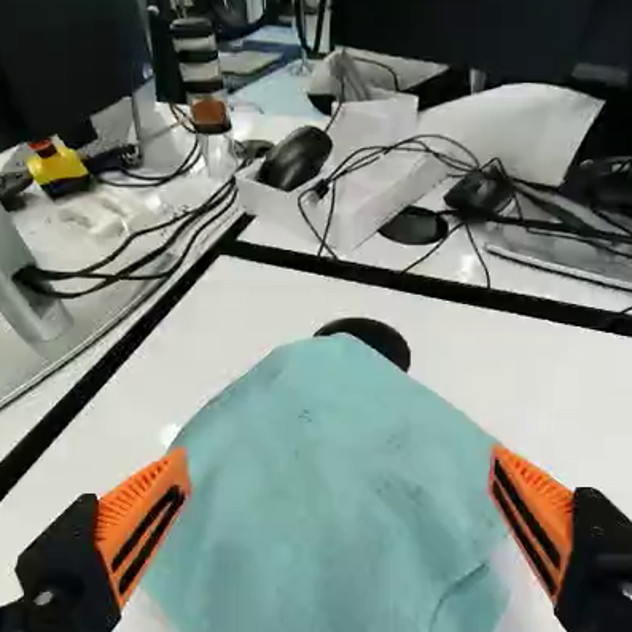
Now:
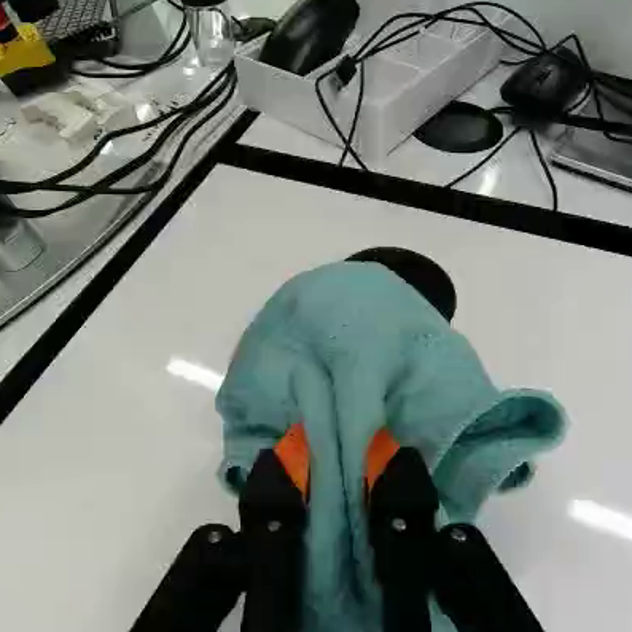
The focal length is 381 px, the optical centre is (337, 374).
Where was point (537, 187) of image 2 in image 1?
[474, 269]
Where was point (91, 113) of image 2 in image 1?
[117, 215]
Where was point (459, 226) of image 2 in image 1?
[414, 301]
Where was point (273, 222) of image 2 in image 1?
[263, 300]
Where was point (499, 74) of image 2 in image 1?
[442, 186]
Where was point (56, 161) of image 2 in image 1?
[87, 253]
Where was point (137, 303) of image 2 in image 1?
[151, 365]
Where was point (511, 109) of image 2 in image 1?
[454, 211]
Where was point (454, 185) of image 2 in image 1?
[410, 269]
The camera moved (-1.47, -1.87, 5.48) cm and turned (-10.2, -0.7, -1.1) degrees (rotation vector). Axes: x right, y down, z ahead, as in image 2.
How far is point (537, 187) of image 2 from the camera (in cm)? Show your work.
Same point in image 1: (474, 269)
Lens distortion: small
Without the rotation = (474, 269) rotated by (10.2, 0.7, 1.1) degrees = (492, 194)
Parallax in x = 492 - 537 = -45 px
Pixels from centre = 492 - 337 = 155 px
Depth = (focal length * move right - pixels from centre * move ahead) / parallax = (381 * (-1.47) - 155 * 5.48) / (-45) = (-560.07 - 849.4) / (-45) = -1409.47 / (-45) = 31.3 cm
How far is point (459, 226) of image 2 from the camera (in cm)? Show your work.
Same point in image 1: (414, 301)
Lens distortion: small
Without the rotation = (414, 301) rotated by (10.2, 0.7, 1.1) degrees = (425, 229)
Parallax in x = 425 - 459 = -34 px
Pixels from centre = 425 - 337 = 88 px
Depth = (focal length * move right - pixels from centre * move ahead) / parallax = (381 * (-1.47) - 88 * 5.48) / (-34) = (-560.07 - 482.24) / (-34) = -1042.31 / (-34) = 30.7 cm
